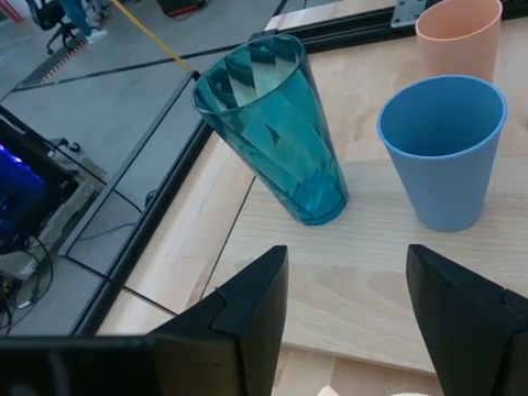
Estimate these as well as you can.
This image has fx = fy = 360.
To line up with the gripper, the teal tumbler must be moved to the right in this image.
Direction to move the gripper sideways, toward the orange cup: right.
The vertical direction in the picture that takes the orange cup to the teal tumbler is down.
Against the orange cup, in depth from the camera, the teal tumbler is closer.
